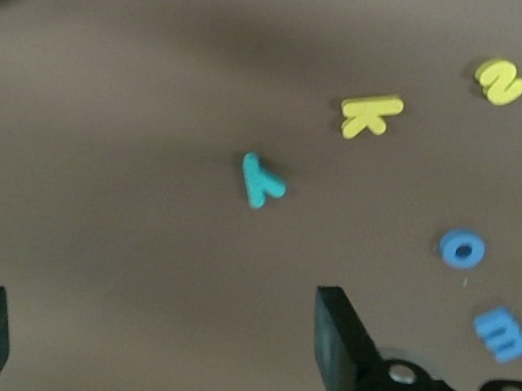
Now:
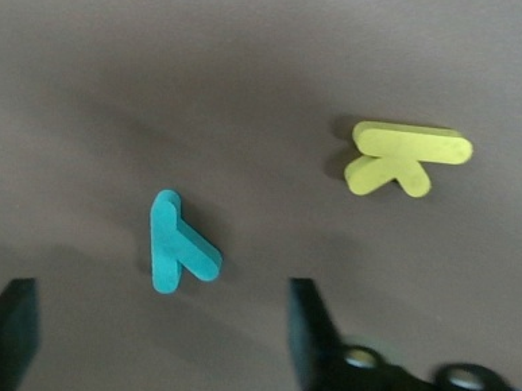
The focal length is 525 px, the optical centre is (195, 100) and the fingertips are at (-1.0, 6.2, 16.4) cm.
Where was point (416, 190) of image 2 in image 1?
[378, 131]
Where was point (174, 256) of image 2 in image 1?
[259, 186]
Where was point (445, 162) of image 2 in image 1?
[391, 113]
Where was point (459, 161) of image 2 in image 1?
[398, 111]
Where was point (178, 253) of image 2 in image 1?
[261, 184]
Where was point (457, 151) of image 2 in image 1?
[396, 107]
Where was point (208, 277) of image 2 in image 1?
[280, 194]
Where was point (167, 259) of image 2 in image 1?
[256, 188]
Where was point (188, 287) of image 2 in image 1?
[269, 202]
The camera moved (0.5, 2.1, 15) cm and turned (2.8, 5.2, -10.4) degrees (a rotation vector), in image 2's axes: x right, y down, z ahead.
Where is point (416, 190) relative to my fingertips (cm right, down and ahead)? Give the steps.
Match in image 1: (378, 131)
Lens distortion: small
Corrected for the turn = (378, 131) rotated by (-2.8, -5.2, 10.4) degrees = (317, 183)
Parallax in x = 317 − 416 = -99 px
Pixels from centre = 317 − 195 = 122 px
Depth = (focal length × move right − pixels from centre × move ahead) / parallax = (525 × 0.5 − 122 × 15) / (-99) = (262.5 − 1830) / (-99) = -1567.5 / (-99) = 15.8 cm
Right of the camera = (x − centre x) × depth / focal length = (416 − 195) × 15.8 / 525 = 6.7 cm
Down from the camera = (y − centre y) × depth / focal length = (190 − 100) × 15.8 / 525 = 2.7 cm
From the fingertips = (right, down, depth) − fingertips = (6.7, 2.7, 15.8) − (-1.0, 6.2, 16.4) = (7.7, -3.5, -0.6) cm
Would closing now pinch that exact spot? no
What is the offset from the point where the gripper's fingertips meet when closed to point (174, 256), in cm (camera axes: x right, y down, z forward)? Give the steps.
Match in image 1: (259, 186)
Lens distortion: small
Corrected for the turn = (259, 186) rotated by (-2.8, -5.2, 10.4) degrees = (193, 218)
Parallax in y = 218 − 256 = -38 px
Pixels from centre = 218 − 100 = 118 px
Depth = (focal length × move down − pixels from centre × move ahead) / parallax = (525 × 2.1 − 118 × 15) / (-38) = (1102.5 − 1770) / (-38) = -667.5 / (-38) = 17.6 cm
Right of the camera = (x − centre x) × depth / focal length = (174 − 195) × 17.6 / 525 = -0.7 cm
Down from the camera = (y − centre y) × depth / focal length = (256 − 100) × 17.6 / 525 = 5.2 cm
From the fingertips = (right, down, depth) − fingertips = (-0.7, 5.2, 17.6) − (-1.0, 6.2, 16.4) = (0.3, -1.0, 1.2) cm
Would closing now pinch that exact spot? maybe
